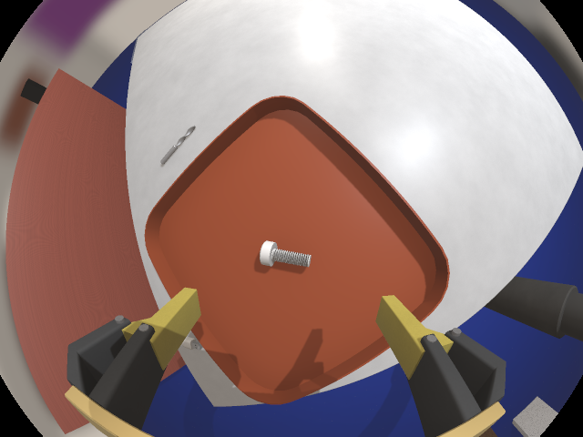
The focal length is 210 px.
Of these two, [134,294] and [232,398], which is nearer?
[232,398]

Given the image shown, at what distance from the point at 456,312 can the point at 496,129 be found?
23.9 cm

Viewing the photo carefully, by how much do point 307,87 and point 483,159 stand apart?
234mm

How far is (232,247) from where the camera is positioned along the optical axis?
210 millimetres

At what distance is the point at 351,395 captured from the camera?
0.757 meters

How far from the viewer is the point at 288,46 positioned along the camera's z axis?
234 millimetres

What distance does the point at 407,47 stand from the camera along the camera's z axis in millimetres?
195

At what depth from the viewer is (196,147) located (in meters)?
0.242

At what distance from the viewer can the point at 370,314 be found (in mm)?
173

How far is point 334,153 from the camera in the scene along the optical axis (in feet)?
0.651

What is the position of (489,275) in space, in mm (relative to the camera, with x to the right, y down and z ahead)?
(222, 64, 148)

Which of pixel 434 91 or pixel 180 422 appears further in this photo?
pixel 180 422

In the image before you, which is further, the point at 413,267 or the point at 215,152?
the point at 215,152

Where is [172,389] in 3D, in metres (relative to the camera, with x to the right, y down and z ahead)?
(-0.890, 1.279, 0.977)

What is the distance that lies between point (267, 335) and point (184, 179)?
0.198 m

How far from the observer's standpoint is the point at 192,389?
3.093 feet

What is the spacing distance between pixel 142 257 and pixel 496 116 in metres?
0.552
